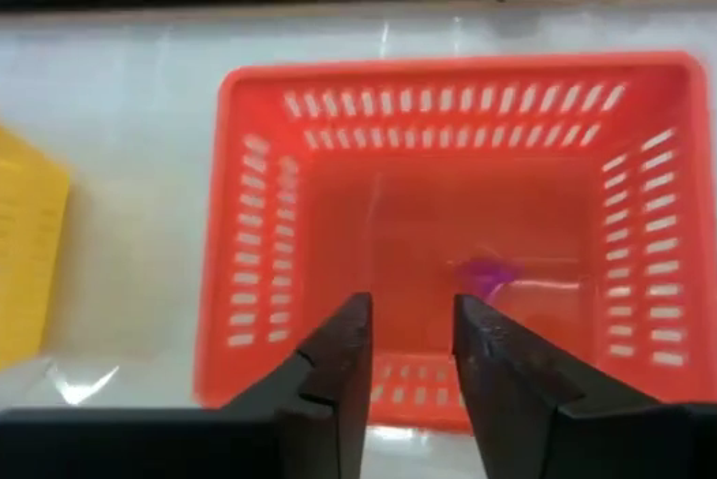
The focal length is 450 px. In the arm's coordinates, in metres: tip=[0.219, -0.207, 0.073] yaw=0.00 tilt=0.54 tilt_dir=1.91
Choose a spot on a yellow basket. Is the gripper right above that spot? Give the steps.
Yellow basket: at (6, 182)
Going straight down, the gripper lands at: (441, 315)
Offset right in the image ~ -0.168 m
Offset up in the image ~ 0.051 m
Image right, in the arm's axes = (cos(yaw), sin(yaw)) = (cos(0.00), sin(0.00)) = (1.000, 0.000)
Image up, in the arm's axes = (-sin(yaw), cos(yaw)) = (0.000, 1.000)
Move = offset right * image right + offset up * image up = -0.168 * (1.000, 0.000) + 0.051 * (0.000, 1.000) = (-0.168, 0.051) m
Goal = tip + move = (0.219, -0.207) + (-0.168, 0.051) = (0.051, -0.156) m
Length of the move = sqrt((-0.168)**2 + 0.051**2) = 0.176 m
Lined up (within 0.02 m)? 0.176 >= 0.02, so no
